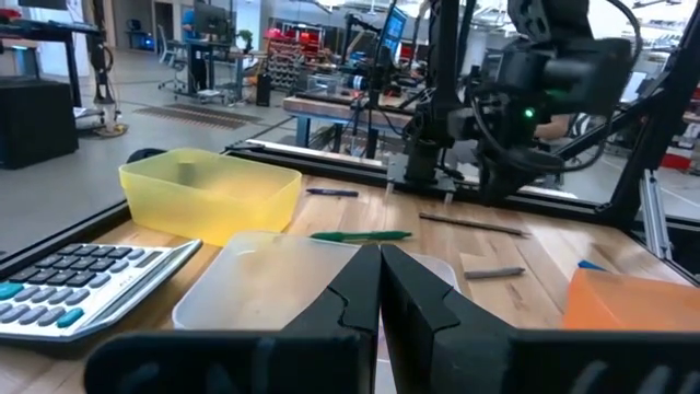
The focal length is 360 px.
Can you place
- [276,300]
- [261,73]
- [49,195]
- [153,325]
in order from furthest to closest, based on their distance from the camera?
[261,73]
[49,195]
[276,300]
[153,325]

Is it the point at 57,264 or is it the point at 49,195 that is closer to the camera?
the point at 57,264

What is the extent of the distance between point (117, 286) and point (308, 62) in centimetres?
501.1

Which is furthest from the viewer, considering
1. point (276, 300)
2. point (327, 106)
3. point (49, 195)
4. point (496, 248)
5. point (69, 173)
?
point (69, 173)

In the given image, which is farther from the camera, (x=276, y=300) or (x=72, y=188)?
(x=72, y=188)

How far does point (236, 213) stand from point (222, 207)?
0.017 m

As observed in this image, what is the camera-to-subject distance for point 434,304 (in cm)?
6.7

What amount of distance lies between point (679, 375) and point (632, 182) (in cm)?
71.2

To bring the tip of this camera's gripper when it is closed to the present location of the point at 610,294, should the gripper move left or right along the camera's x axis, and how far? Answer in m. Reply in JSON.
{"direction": "right", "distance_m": 0.200}

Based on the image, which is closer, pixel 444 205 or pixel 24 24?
pixel 444 205

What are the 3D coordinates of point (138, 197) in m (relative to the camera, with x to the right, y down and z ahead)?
(-0.247, -0.003, 0.406)

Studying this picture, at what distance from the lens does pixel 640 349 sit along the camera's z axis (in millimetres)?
35

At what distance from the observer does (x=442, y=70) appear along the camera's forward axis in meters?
0.567

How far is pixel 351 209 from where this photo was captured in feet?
1.799

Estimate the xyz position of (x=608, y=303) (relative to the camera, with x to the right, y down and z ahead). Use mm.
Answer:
(199, 80, 272)

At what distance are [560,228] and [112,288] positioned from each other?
0.622 m

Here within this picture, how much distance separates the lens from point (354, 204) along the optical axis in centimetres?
56.9

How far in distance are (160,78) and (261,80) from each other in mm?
1480

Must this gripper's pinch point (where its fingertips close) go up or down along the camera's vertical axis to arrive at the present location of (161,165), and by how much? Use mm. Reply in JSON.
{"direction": "up", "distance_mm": 64}

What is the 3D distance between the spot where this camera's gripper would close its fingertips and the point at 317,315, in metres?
0.049

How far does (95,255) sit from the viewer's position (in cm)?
32.0

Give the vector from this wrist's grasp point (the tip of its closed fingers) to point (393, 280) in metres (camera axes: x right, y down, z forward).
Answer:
(-0.001, 0.000, -0.027)

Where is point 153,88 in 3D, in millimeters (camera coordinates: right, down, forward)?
(-2856, -1608, 5049)

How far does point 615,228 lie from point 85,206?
8.949 ft

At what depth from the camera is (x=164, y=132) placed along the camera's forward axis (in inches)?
150.64

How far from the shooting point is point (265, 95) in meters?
5.228

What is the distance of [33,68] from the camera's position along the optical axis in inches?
124.60
